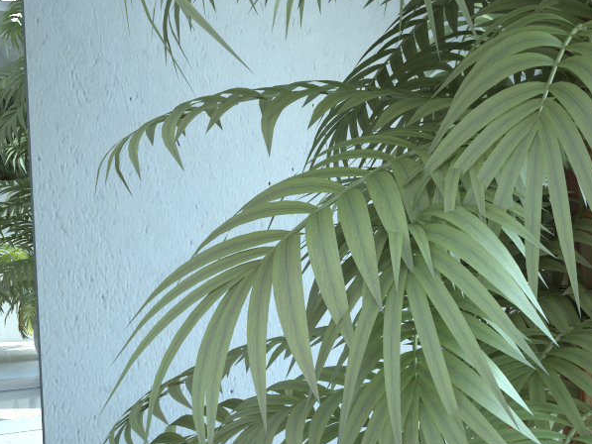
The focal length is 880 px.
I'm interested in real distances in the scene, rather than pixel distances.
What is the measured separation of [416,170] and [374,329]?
0.11m

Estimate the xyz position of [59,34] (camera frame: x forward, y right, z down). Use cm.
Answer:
(166, -45, -35)

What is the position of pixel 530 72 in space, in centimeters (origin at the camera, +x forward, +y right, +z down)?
(94, 24, -16)

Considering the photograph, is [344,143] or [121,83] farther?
[121,83]

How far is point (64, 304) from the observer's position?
1.66 m

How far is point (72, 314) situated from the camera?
1.67 m

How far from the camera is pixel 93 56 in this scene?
5.53 ft

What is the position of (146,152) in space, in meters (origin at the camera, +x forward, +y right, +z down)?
(1.73, -0.30, -0.14)

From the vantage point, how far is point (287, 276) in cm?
50

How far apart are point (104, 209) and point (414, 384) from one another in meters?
1.27

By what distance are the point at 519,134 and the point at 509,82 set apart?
674 millimetres

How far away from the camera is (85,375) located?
1.68 metres

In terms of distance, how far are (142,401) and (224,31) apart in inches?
43.8

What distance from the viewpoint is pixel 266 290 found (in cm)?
50

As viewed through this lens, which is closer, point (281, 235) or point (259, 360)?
point (259, 360)

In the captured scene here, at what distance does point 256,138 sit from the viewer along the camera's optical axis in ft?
6.00

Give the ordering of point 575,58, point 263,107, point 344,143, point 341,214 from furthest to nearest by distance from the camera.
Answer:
point 263,107, point 344,143, point 575,58, point 341,214

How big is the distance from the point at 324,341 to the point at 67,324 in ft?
4.11

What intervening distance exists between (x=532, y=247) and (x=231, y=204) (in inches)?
50.7

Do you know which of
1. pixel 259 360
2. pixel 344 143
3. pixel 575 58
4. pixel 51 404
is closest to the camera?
pixel 259 360

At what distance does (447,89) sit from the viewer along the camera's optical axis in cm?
96

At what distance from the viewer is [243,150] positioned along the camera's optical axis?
1.82 metres

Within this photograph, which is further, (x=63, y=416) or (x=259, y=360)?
(x=63, y=416)
